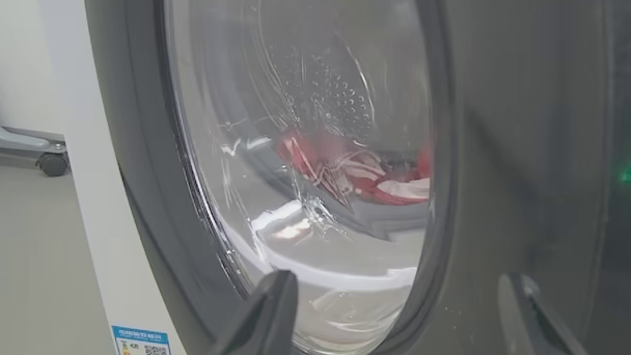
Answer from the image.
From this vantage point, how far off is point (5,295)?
34.0 inches
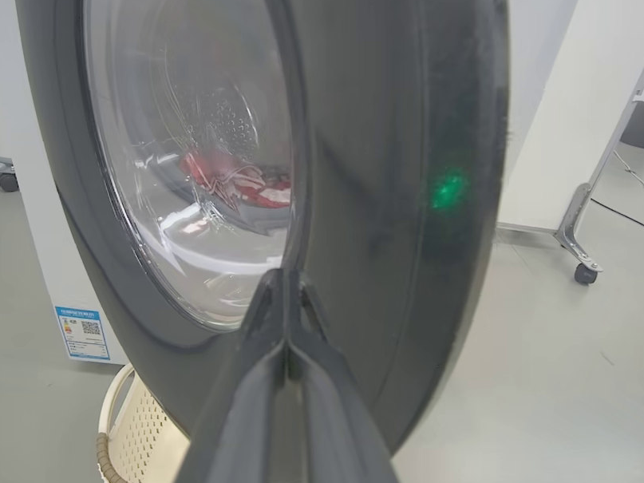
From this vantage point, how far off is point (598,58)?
35.9 inches
